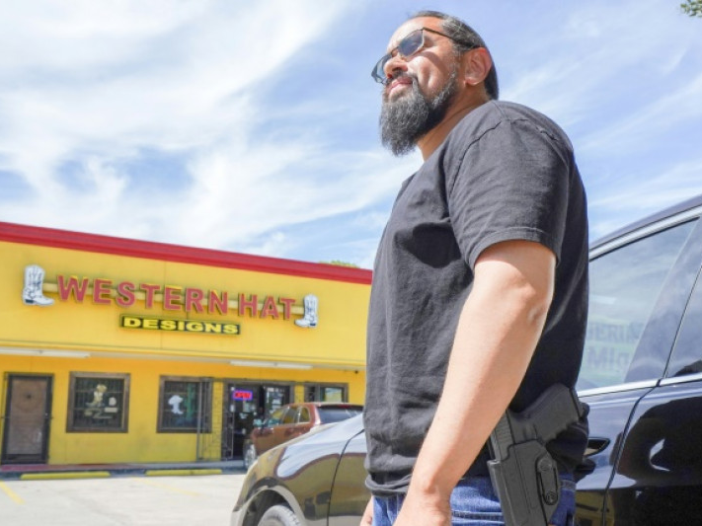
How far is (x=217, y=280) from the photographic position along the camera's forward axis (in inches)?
777

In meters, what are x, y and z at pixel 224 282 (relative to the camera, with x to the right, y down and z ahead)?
(-3.11, 0.49, 19.82)

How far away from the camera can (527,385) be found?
4.91ft

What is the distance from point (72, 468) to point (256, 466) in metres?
15.4

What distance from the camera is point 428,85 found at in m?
1.92

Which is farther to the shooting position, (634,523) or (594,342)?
(594,342)

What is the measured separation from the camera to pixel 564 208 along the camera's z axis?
1440 millimetres

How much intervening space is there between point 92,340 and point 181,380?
307 cm

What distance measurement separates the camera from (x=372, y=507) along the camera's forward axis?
5.83 feet

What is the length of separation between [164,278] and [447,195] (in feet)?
59.2

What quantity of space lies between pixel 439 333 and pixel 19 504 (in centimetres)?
1122

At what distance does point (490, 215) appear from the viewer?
139 centimetres

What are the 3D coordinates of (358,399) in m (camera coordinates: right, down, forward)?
(0.23, 3.89, 22.76)

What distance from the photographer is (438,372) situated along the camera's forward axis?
152cm

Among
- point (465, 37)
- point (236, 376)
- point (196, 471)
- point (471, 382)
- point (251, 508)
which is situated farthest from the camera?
point (236, 376)

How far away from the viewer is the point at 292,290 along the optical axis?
20762 mm

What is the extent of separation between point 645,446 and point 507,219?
74 cm

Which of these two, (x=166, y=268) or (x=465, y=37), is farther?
(x=166, y=268)

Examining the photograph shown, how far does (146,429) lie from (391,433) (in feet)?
62.5

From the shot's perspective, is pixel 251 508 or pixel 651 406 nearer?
pixel 651 406

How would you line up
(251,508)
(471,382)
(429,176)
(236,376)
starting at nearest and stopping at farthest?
(471,382), (429,176), (251,508), (236,376)

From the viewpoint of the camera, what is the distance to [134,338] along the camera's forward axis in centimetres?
1838

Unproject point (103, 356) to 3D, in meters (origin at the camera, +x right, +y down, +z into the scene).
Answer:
(-5.76, 2.18, 18.81)
